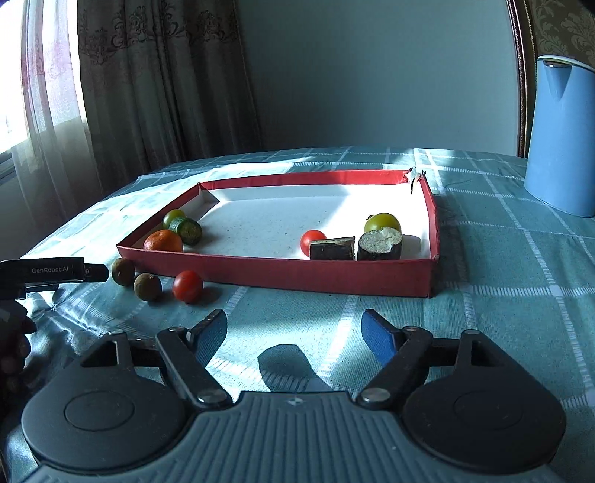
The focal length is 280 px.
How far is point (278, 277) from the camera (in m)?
0.21
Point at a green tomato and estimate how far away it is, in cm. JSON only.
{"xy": [172, 216], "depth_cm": 32.0}
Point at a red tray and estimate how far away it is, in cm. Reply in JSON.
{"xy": [335, 278], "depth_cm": 19.8}
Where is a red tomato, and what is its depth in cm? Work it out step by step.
Position in the image: (187, 286)
Endpoints: (173, 281), (202, 292)
Span in the image = sqrt((202 - 173)^2 + (292 - 281)^2) = 31 px
Actual span ≈ 2.6 cm
Distance = focal length * actual span / span in the image = 280 * 2.6 / 31 = 23.5 cm
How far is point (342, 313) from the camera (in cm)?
19.2
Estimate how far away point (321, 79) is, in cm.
105.5
